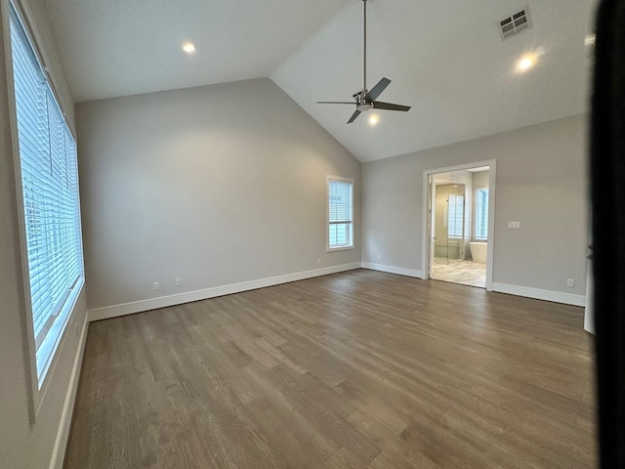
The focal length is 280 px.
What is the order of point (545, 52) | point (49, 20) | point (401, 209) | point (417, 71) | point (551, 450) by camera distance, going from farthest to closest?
point (401, 209) → point (417, 71) → point (545, 52) → point (49, 20) → point (551, 450)

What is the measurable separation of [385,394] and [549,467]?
2.96 feet

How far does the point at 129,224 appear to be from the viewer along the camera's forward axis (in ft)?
12.4

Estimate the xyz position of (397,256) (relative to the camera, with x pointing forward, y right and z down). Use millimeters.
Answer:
(5941, 1833, 471)

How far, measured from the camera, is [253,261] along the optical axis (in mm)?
4906

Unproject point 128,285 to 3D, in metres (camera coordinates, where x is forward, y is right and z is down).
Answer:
(3.78, -2.51, 0.70)

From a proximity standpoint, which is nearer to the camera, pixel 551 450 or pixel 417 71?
pixel 551 450

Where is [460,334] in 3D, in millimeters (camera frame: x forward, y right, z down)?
(2924, 1562, 1057)

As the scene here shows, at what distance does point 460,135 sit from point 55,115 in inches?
206

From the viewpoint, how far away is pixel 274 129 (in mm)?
5086

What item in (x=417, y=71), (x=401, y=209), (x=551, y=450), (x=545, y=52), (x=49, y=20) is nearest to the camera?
(x=551, y=450)

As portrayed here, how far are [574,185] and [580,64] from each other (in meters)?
1.48

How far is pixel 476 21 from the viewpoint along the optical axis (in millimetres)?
2977

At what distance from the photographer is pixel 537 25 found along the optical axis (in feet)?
9.32

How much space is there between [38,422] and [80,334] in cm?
181

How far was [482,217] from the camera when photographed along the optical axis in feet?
26.0

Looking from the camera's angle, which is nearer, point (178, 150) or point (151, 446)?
point (151, 446)

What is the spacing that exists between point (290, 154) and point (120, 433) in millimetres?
4615

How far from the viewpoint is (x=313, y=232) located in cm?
578

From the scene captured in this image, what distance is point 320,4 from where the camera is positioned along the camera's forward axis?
3.10m

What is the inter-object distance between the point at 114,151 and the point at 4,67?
2880 millimetres

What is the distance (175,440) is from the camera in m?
1.65
